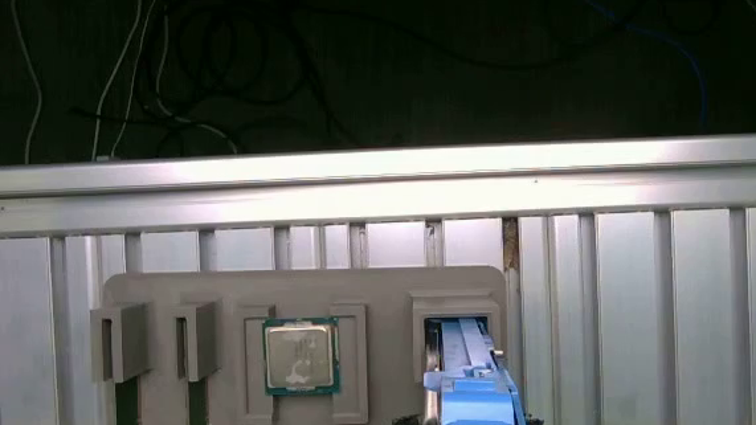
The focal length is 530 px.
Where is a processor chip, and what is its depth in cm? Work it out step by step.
Position in the image: (301, 350)
Edge pixels: (300, 320), (302, 392)
Size in the image = sqrt((302 - 300)^2 + (392 - 320)^2) = 72 px
Real size ≈ 3.6 cm
Distance from the camera = focal length * real size / size in the image = 530 * 3.6 / 72 = 26.5 cm
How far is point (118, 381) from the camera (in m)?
0.245
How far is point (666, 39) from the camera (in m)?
1.095
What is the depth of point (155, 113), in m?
1.114
